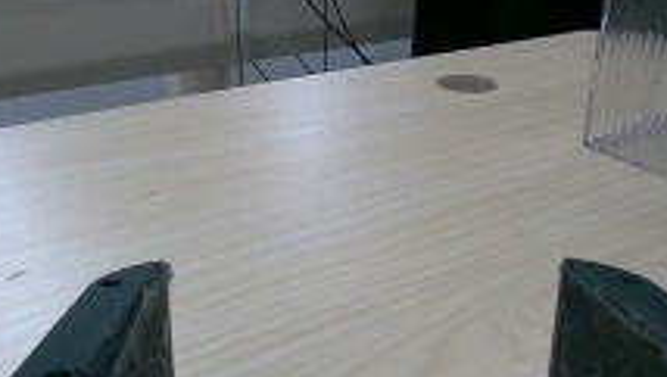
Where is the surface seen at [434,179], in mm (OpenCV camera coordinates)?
(56, -4, 386)

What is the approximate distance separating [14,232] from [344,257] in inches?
6.40

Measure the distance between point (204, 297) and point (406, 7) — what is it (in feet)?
5.832

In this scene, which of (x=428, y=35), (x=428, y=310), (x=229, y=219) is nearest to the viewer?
(x=428, y=310)

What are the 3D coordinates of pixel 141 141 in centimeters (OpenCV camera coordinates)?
(-12.3, -2.9, 43.3)

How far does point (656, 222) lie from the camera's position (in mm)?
342

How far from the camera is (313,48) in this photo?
72.87 inches

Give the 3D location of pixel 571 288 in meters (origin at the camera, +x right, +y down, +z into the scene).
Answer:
(0.034, 0.014, 0.096)

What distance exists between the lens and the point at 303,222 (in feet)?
1.111

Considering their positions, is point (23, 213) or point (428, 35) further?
point (428, 35)

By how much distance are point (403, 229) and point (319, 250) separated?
46 millimetres

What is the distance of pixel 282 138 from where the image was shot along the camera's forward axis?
1.442 feet

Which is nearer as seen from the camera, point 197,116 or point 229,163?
point 229,163

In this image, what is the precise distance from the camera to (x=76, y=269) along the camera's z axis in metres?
0.296

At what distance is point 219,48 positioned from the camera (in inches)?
68.14

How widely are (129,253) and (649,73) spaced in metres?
0.290

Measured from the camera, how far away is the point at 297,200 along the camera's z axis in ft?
1.181

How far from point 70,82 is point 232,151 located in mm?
1280

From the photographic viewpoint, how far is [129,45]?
1600mm

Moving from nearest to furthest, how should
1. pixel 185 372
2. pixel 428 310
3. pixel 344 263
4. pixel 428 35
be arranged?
pixel 185 372 < pixel 428 310 < pixel 344 263 < pixel 428 35

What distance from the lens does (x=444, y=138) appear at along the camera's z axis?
442mm

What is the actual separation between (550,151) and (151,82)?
4.569ft

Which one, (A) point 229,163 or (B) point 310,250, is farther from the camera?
(A) point 229,163
